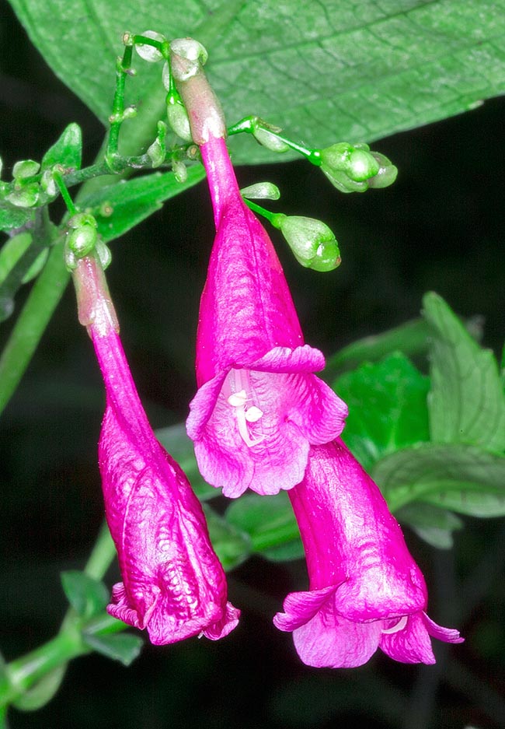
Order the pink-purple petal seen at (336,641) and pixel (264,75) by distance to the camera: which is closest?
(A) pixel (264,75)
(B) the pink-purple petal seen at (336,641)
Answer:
B
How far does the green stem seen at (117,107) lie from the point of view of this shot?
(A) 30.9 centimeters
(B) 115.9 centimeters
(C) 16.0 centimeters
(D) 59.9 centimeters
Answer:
C
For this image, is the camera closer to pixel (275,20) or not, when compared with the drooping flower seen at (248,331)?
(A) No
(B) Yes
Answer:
A
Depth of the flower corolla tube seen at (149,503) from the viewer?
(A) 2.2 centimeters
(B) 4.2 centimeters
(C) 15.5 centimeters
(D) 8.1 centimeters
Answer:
C
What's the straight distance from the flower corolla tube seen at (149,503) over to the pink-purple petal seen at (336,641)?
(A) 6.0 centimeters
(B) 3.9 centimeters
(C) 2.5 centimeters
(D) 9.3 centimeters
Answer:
C
